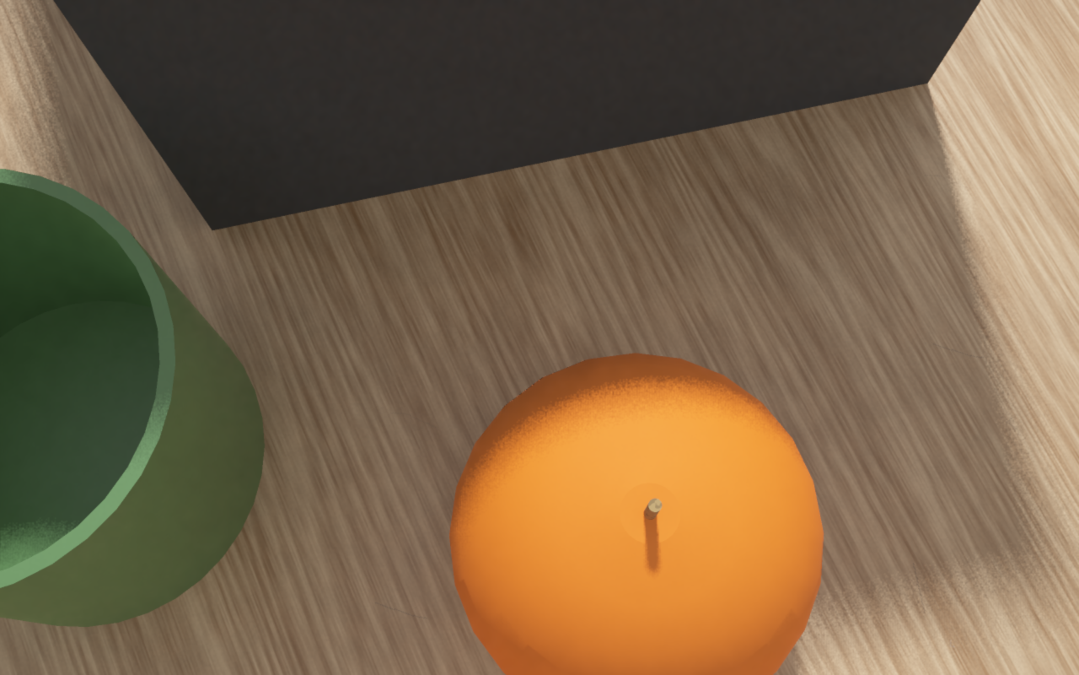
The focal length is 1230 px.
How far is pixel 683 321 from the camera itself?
12.69 inches

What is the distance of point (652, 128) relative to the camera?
1.082 ft

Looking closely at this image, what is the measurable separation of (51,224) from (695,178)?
16.3 centimetres

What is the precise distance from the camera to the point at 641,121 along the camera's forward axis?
1.064 feet

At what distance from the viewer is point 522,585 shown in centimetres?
23.9

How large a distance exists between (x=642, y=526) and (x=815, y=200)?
13.4 centimetres

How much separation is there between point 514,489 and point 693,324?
0.319 ft

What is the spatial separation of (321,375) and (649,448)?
111mm

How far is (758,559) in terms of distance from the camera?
0.24 meters

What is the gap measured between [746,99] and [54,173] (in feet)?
0.61

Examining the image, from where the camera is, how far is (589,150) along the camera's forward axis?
0.33 meters

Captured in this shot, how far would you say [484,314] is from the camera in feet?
1.06

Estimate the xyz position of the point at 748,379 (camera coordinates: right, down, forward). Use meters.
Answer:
(0.054, 0.011, 0.318)

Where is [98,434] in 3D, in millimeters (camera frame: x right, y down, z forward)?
(-111, 24, 309)

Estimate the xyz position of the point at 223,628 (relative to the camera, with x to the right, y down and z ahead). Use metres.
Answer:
(-0.077, 0.071, 0.300)

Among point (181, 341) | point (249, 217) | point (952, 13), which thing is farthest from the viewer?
point (249, 217)

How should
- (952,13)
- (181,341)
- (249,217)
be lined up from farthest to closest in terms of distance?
(249,217), (952,13), (181,341)

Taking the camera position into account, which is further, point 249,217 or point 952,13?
point 249,217

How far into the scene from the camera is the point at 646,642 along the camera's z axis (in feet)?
0.76

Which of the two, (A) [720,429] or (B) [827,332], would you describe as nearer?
(A) [720,429]

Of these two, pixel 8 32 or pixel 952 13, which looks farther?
pixel 8 32

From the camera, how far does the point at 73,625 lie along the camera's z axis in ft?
0.97
